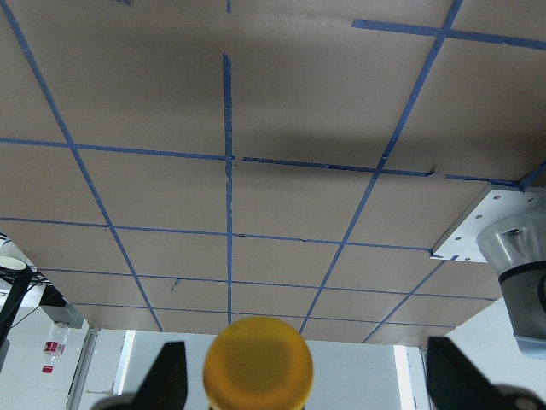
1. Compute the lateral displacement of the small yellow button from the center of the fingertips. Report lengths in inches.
0.7 inches to the left
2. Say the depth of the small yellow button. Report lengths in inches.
5.3 inches
